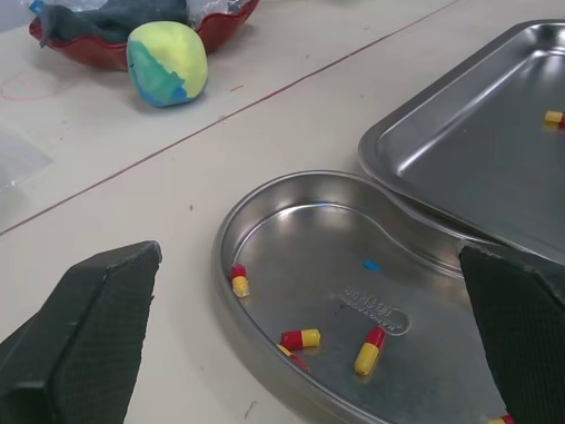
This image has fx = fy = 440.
> What's the extra depth of the spot at pixel (1, 75) beyond the spot at pixel (115, 29)?
6.4cm.
> Quick one: depth of the spot at pixel (389, 183)?
25.3cm.
> Please tell me whether the spot at pixel (522, 75) or the spot at pixel (293, 204) is farther from the camera.
The spot at pixel (522, 75).
> When you look at this photo, can you tell me which of the two, the spot at pixel (516, 46) or the spot at pixel (185, 411), is positioned farther away from the camera that took it?
The spot at pixel (516, 46).
